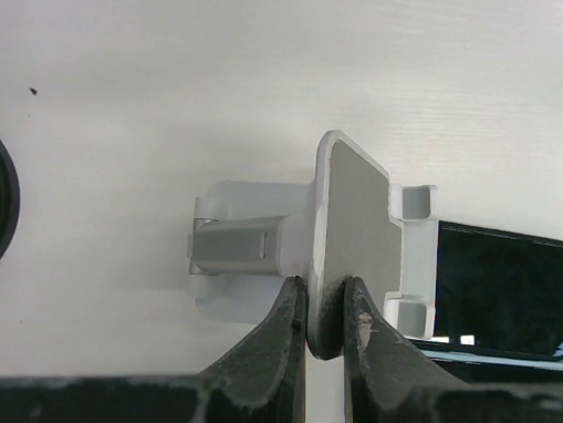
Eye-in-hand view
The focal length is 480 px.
the surface at (153, 140) depth (from camera) ... 27.7 centimeters
lens-to-surface at (397, 365) distance ... 7.8 centimeters
nearest pick (the surface at (527, 327), the surface at (231, 189)) ... the surface at (231, 189)
the surface at (362, 155) camera distance ... 15.3 centimeters
the surface at (509, 102) distance from viewpoint ... 29.5 centimeters
distance from the surface at (231, 189) to the surface at (362, 155) ... 8.9 centimeters
the surface at (502, 262) camera range ... 27.7 centimeters
